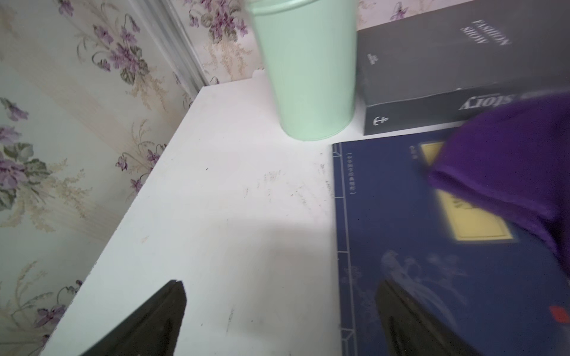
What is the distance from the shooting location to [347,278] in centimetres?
15.4

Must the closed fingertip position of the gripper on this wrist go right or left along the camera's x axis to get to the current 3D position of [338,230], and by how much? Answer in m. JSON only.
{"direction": "right", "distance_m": 0.050}

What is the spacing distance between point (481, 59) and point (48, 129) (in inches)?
19.79

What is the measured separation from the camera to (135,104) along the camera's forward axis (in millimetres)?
351

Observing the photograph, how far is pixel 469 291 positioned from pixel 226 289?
0.592 feet

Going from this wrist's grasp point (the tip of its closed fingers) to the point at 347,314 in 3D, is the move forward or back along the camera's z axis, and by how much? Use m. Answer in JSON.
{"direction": "forward", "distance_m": 0.047}

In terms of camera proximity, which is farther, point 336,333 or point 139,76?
point 139,76

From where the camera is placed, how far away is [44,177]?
0.244 metres

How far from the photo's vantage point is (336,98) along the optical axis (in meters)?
0.218

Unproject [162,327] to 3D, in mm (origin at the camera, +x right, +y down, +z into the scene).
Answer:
(-48, 57, 80)

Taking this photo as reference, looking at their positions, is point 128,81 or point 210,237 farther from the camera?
point 128,81

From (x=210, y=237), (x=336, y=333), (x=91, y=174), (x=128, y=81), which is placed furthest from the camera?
(x=128, y=81)

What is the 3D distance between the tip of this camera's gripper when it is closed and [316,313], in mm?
78

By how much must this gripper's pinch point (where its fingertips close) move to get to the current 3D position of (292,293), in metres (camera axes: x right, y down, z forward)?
(0.009, 0.041, 0.070)

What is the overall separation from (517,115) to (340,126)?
0.145 meters

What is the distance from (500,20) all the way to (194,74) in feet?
1.624

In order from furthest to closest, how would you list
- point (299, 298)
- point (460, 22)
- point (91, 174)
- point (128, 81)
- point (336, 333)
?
point (128, 81) > point (91, 174) > point (460, 22) > point (299, 298) > point (336, 333)

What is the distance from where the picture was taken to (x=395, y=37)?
0.270 meters

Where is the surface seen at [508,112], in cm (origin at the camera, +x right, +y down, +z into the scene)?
(18.9, -4.9, 16.6)

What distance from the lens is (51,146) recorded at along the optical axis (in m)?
0.250

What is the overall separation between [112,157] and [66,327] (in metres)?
0.211

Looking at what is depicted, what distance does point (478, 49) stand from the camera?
0.216 meters

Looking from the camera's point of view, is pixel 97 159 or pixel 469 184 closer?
pixel 469 184

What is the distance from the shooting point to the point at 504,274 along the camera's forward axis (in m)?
0.127

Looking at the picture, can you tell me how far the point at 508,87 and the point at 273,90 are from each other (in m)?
0.226

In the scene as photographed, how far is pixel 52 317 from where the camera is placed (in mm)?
245

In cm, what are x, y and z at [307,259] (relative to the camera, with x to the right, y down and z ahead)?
(2.3, 6.9, 17.6)
